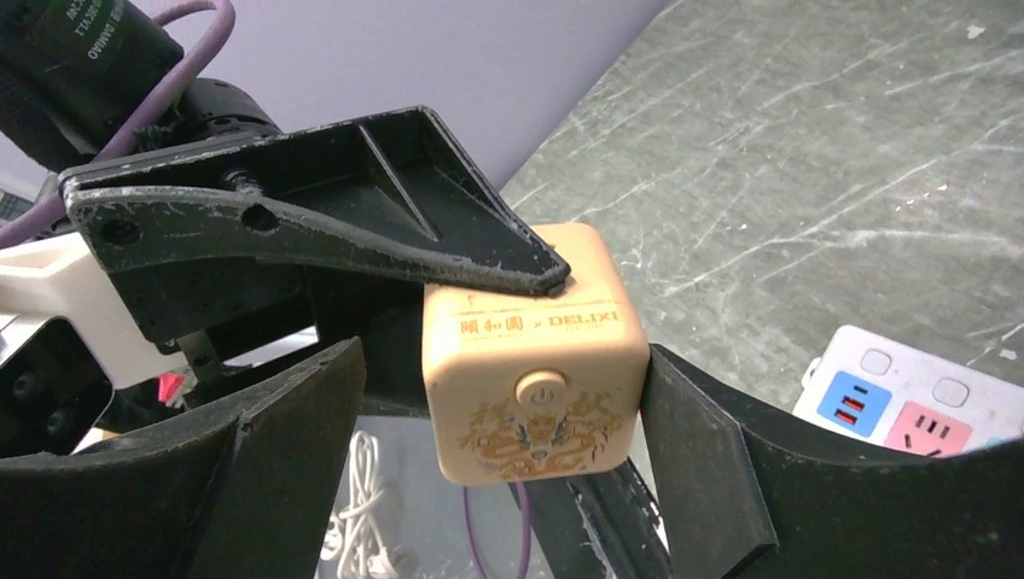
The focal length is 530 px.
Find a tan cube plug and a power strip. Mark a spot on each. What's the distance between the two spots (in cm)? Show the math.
Tan cube plug: pixel (535, 361), depth ≈ 12.1 cm
Power strip: pixel (886, 395), depth ≈ 33.4 cm
Offset in the image plane ≈ 23.8 cm
Depth offset = 33.4 - 12.1 = 21.3 cm
Total distance = √(offset in the image plane² + depth offset²) = √(23.8² + 21.3²) = 31.9 cm
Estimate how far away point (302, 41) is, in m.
0.547
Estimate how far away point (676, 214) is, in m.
0.527
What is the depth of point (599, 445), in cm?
13.9
